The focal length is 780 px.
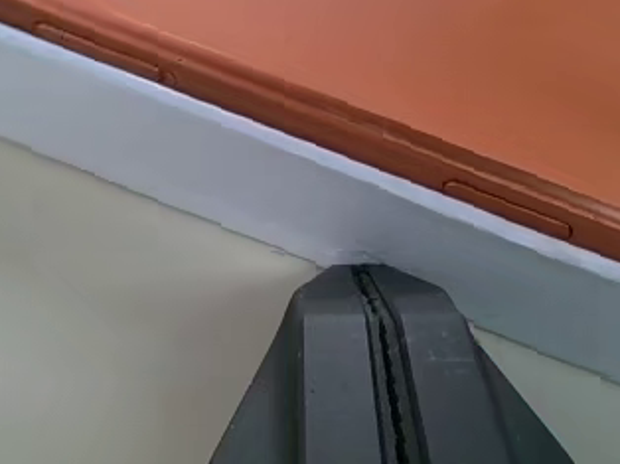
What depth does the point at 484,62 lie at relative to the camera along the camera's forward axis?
0.101 meters

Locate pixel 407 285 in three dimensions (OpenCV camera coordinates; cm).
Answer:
(1.1, 0.6, 8.9)

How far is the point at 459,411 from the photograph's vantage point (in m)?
0.065

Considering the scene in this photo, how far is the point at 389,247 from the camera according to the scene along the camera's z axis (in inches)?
3.75

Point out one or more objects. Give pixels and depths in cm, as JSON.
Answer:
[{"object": "shallow white box", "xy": [68, 111], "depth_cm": 9.3}]

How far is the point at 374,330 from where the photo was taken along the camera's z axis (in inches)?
3.04

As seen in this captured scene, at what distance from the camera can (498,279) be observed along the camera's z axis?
9.4 centimetres

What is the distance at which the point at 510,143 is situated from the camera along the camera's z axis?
9.4cm

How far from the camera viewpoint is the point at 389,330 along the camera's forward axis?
0.078 metres

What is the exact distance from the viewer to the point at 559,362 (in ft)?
0.346

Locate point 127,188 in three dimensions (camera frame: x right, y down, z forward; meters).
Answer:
(-0.024, -0.006, 0.103)

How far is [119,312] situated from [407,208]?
3.9 cm

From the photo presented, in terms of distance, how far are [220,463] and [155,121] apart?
0.139 feet

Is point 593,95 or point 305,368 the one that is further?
point 593,95

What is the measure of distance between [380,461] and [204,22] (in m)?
0.058

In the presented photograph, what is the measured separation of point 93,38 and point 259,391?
47mm

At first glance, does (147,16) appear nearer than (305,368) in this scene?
No
